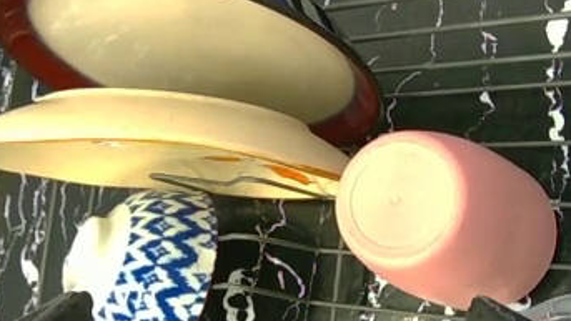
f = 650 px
Where, left or right, would the plate at pixel 129,14 be in a left-right mirrored copy of the picture?
right
If this photo were printed on thin paper and viewed from the front, which side would the blue-white bowl at pixel 143,260 be on, right or left?
left
Rotate the picture 90 degrees clockwise: which edge, top or bottom, is the plate at pixel 129,14 now closer to?
top
